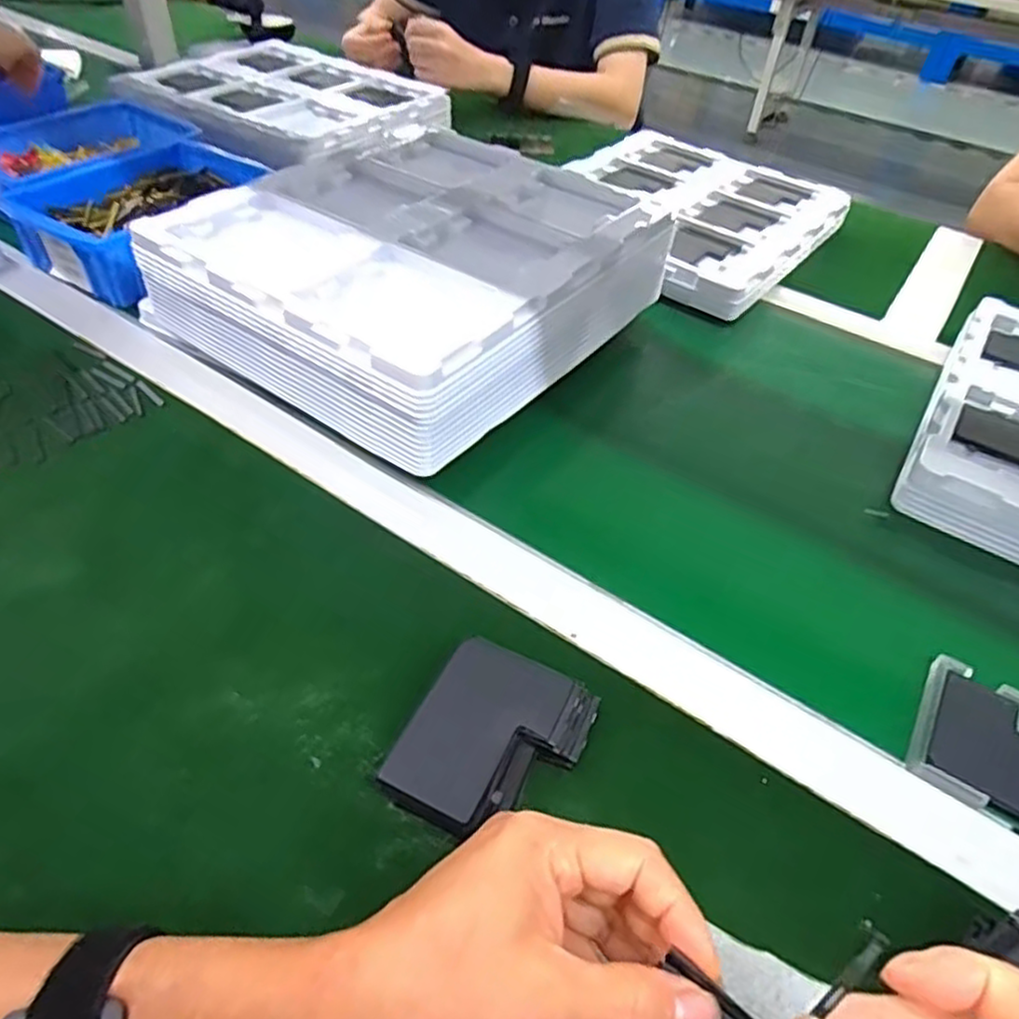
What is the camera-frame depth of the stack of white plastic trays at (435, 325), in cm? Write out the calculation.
Edges: (130, 243), (672, 243)
Physical size across the view ≈ 43.2 cm
Size in pixels = 672 - 130 = 542 px
Focal length ≈ 710 px
Distance = focal length · physical size / size in pixels = 710 · 43.2 / 542 = 56.6 cm
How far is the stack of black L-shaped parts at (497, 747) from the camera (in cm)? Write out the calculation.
Edges: (542, 664), (438, 827)
Physical size across the view ≈ 9.2 cm
Size in pixels = √((542 - 438)² + (827 - 664)²) = 193 px
Distance = focal length · physical size / size in pixels = 710 · 9.2 / 193 = 33.8 cm
